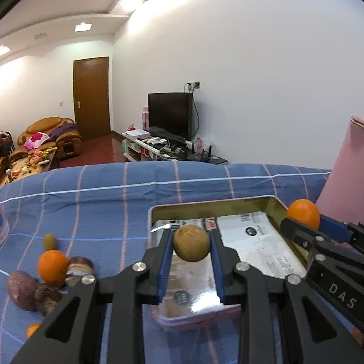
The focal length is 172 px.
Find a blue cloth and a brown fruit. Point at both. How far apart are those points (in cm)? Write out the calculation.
Blue cloth: at (98, 201), depth ≈ 25.5 cm
Brown fruit: at (191, 243), depth ≈ 10.2 cm
Difference in the image plane ≈ 15.5 cm
Depth difference = 25.5 - 10.2 = 15.3 cm
Distance = √(difference in the image plane² + depth difference²) = √(15.5² + 15.3²) = 21.8 cm
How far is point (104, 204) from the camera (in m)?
0.256
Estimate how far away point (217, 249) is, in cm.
9.0
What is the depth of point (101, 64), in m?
2.833
